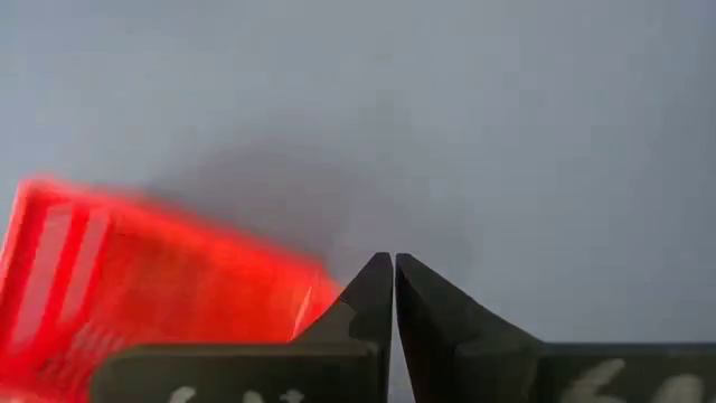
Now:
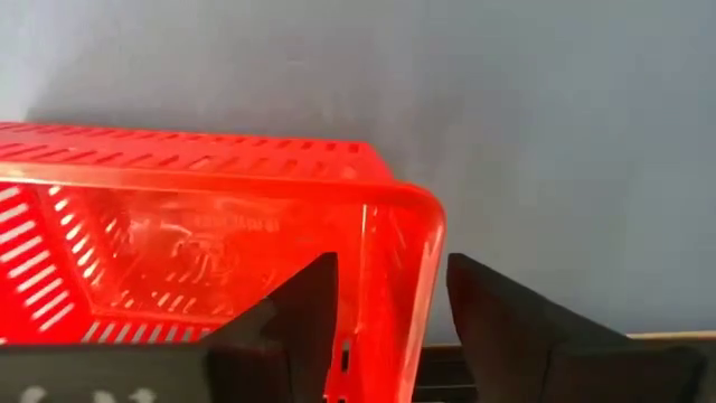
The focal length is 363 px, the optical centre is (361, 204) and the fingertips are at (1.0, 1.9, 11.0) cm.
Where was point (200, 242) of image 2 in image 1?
[168, 305]
